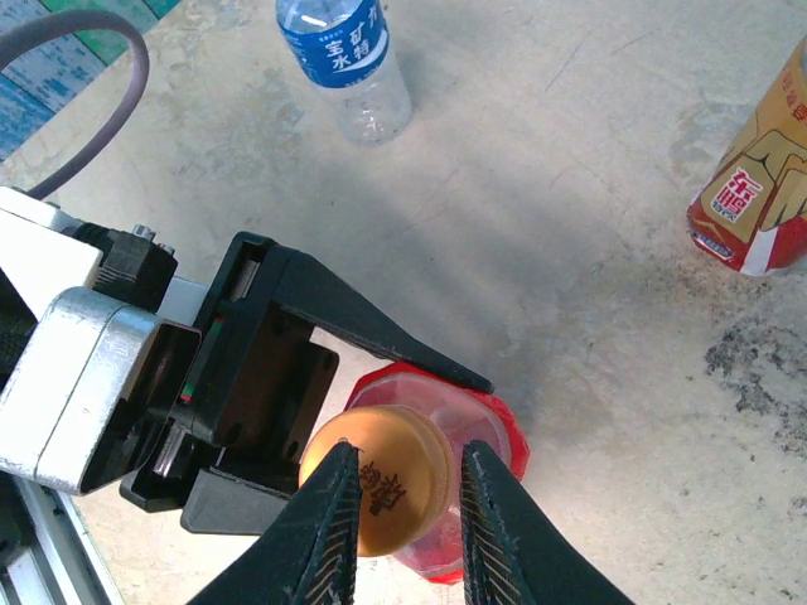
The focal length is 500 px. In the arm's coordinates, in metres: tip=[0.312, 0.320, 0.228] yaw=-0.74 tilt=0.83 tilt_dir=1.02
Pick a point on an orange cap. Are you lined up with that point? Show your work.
Orange cap: pixel (380, 479)
Going straight down, the gripper lands at: (418, 467)
Error right in the image ≈ -0.008 m
Error up in the image ≈ -0.002 m
Image right, in the arm's axes = (cos(yaw), sin(yaw)) = (cos(-0.74), sin(-0.74)) = (0.738, -0.674)
Image up, in the arm's axes = (-sin(yaw), cos(yaw)) = (0.674, 0.738)
Move = error right × image right + error up × image up = -0.008 × (0.738, -0.674) + (-0.002) × (0.674, 0.738) = (-0.007, 0.004) m
New position = tip + move = (0.312, 0.320) + (-0.007, 0.004) = (0.305, 0.324) m
Distance to move = √((-0.007)² + 0.004²) = 0.008 m
Lined up (within 0.02 m)? 0.008 < 0.02, so yes
